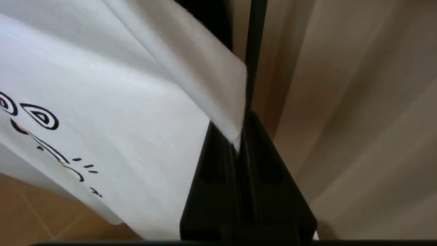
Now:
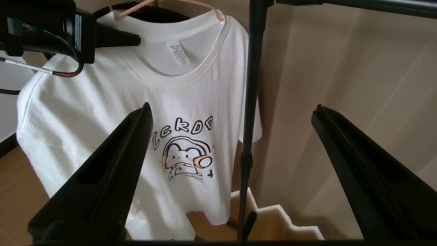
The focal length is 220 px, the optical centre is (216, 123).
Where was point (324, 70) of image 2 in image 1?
[349, 43]
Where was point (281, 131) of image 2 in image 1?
[291, 116]
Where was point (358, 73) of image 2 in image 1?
[391, 49]
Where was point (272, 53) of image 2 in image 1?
[290, 20]
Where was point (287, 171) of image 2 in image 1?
[292, 163]
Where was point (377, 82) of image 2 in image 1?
[413, 62]
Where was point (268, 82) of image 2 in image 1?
[283, 56]
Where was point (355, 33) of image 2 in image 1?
out of view
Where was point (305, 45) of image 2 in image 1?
[331, 10]
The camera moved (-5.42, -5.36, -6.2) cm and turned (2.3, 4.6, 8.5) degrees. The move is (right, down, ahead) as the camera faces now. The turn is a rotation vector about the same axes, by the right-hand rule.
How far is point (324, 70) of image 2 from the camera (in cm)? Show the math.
In image 1: (349, 43)
Lens distortion: small
Without the rotation = (349, 43) rotated by (-2.3, -4.6, -8.5) degrees = (313, 39)
Shift in y = 39 - 70 = -31 px
Pixels from centre = 39 - 123 = -84 px
Depth = (focal length * move down - pixels from centre * move ahead) / shift = (220 * (-5.36) - (-84) * (-6.2)) / (-31) = (-1179.2 - 520.8) / (-31) = -1700 / (-31) = 54.8 cm
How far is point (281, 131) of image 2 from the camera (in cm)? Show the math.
In image 1: (291, 116)
Lens distortion: small
Without the rotation = (291, 116) rotated by (-2.3, -4.6, -8.5) degrees = (271, 115)
Shift in y = 115 - 131 = -16 px
Pixels from centre = 115 - 123 = -8 px
Depth = (focal length * move down - pixels from centre * move ahead) / shift = (220 * (-5.36) - (-8) * (-6.2)) / (-16) = (-1179.2 - 49.6) / (-16) = -1228.8 / (-16) = 76.8 cm
